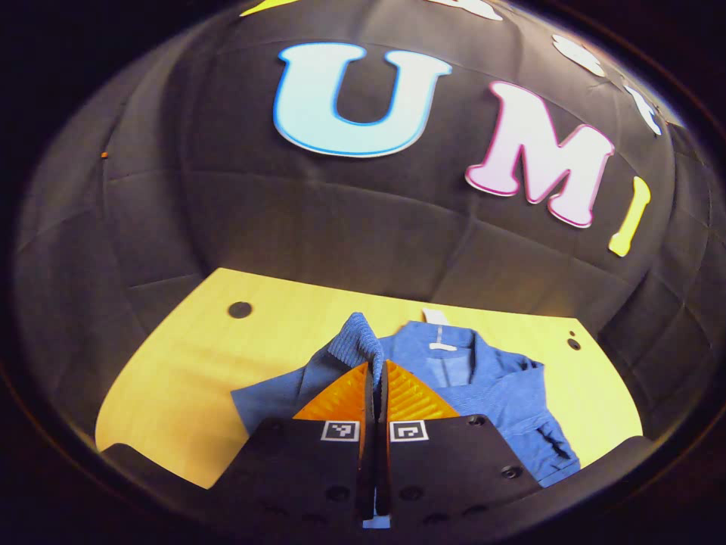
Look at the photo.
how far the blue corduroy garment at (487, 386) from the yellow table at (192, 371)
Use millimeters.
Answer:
Best guess: 521 mm.
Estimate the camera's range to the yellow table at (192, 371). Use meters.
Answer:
Roughly 0.316 m.
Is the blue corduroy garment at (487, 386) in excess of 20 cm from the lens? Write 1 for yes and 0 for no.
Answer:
1
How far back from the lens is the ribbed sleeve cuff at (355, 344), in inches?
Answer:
6.5 in, roughly.
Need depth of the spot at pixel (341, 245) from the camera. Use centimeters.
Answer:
The camera is 49.5 cm from the spot at pixel (341, 245).
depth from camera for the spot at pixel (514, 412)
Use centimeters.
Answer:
27.7 cm or so.
